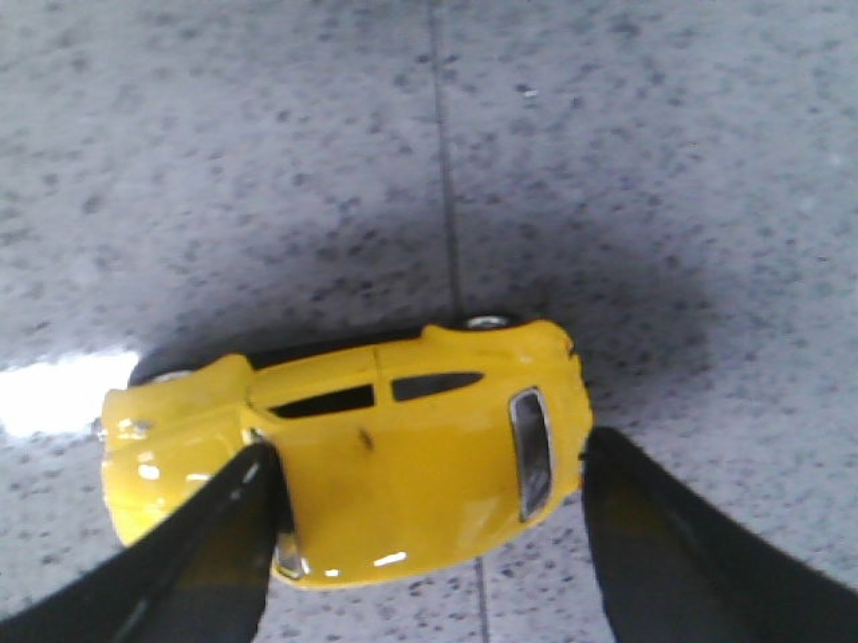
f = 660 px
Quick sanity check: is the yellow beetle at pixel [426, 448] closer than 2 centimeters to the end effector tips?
Yes.
